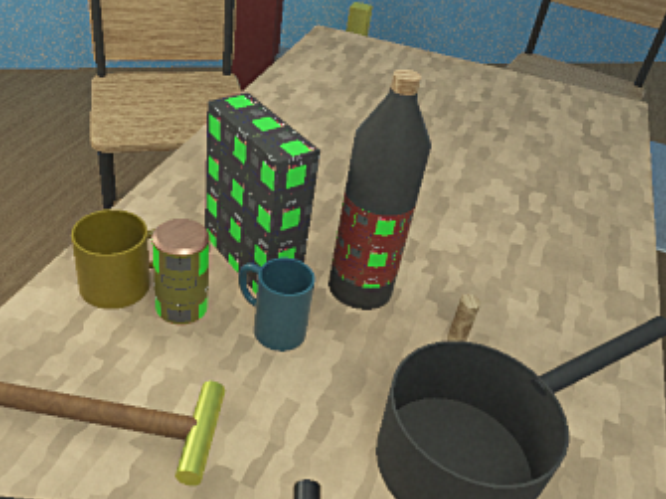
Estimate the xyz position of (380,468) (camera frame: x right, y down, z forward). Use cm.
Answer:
(4.8, 22.4, 68.7)

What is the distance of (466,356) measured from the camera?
72.9cm

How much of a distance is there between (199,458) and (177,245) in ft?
0.762

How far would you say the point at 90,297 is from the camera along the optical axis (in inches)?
31.39

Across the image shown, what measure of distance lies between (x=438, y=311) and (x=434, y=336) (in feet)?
0.161

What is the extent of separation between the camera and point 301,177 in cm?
75.6

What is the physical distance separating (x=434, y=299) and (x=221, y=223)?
0.306 metres

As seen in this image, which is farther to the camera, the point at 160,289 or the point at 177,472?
the point at 160,289

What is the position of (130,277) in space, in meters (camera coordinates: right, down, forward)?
(-0.248, 0.035, 0.787)

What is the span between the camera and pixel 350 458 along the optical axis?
2.288 ft

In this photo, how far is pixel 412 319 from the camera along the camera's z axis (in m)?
0.871

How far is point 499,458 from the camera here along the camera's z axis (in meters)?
0.722

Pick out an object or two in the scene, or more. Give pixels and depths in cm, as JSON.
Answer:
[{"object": "box", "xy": [257, 183], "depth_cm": 76.8}, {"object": "mug", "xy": [275, 309], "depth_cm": 75.1}]

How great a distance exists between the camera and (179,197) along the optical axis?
100.4 centimetres

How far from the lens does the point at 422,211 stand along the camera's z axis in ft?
3.487

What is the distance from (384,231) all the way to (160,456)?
35.5 centimetres
